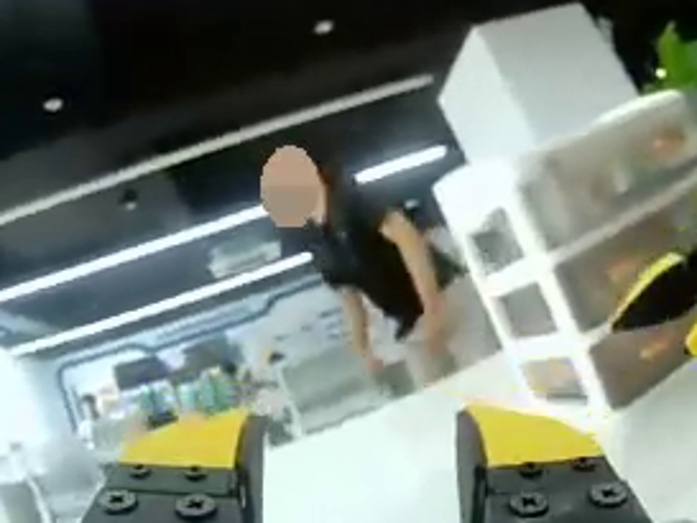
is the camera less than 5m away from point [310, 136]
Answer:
yep
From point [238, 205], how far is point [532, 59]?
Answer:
approx. 2.89m
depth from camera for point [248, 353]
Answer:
approx. 5.54m
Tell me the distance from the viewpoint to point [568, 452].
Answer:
approx. 0.09m
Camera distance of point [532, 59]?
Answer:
approx. 3.34m
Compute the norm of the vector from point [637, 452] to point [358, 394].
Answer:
approx. 2.41m
